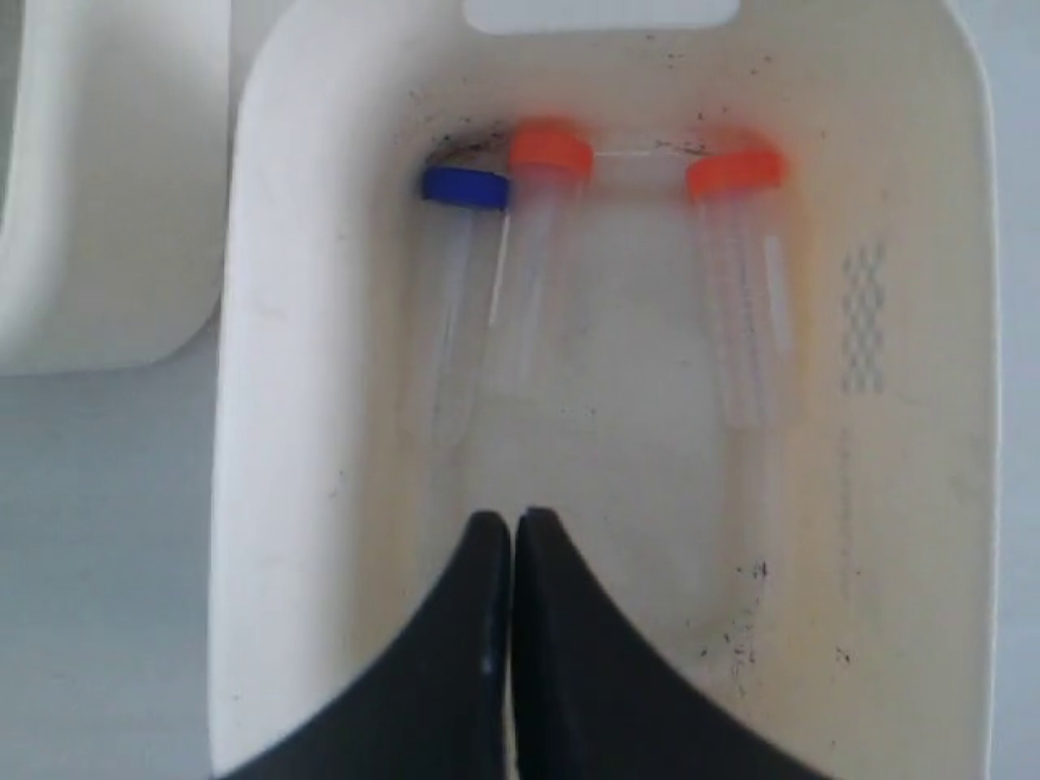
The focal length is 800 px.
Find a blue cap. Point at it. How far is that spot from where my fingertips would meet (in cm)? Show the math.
Where the fingertips would meet: pixel (513, 571), depth ≈ 12.0 cm
Blue cap: pixel (460, 187), depth ≈ 30.6 cm
Ahead = object depth - fingertip depth = 30.6 - 12.0 = 18.6 cm
Right of the fingertips ≈ -2.1 cm
Down from the fingertips ≈ -9.7 cm
Straight-line distance = √(ahead² + right² + down²) = √(18.6² + (-2.1)² + (-9.7)²) = 21.1 cm
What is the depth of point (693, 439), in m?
0.32
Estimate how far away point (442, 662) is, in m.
0.08
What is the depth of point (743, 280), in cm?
31.8
